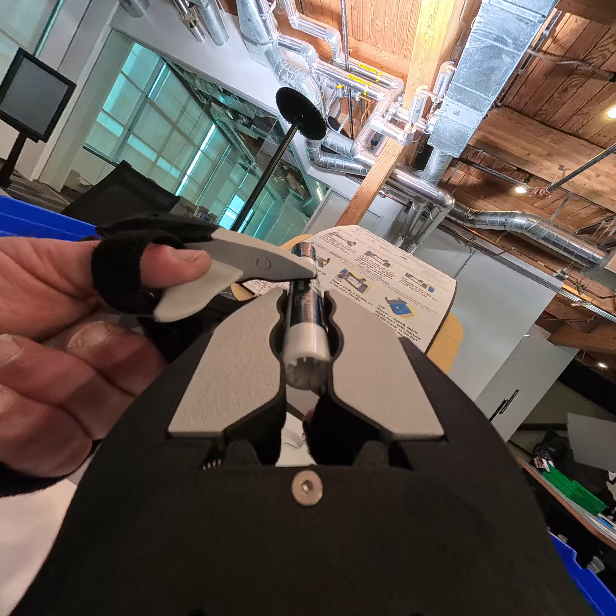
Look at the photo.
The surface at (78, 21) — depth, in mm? About 3442 millimetres.
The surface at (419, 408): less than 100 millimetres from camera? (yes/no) Yes.
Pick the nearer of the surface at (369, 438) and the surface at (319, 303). The surface at (369, 438).
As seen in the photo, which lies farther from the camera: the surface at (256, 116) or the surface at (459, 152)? The surface at (256, 116).
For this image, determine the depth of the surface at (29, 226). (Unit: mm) About 392 millimetres.
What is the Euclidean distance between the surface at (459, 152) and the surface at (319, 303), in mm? About 2841 millimetres.
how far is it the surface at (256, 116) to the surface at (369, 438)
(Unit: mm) About 5520 millimetres.
